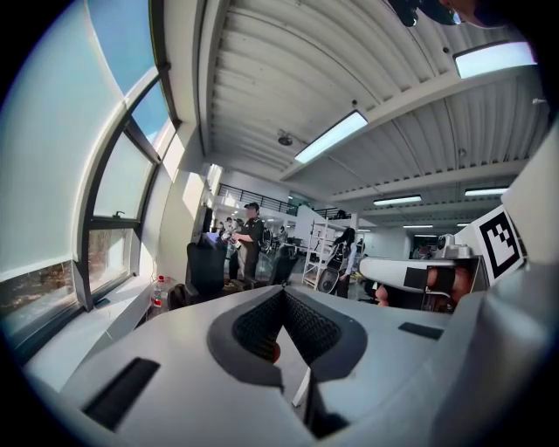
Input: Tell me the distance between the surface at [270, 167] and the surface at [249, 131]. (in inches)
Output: 44.6 inches
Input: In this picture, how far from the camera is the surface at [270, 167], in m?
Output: 2.961 metres
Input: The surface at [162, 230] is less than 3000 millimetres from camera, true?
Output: yes
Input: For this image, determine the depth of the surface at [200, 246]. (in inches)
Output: 53.1 inches
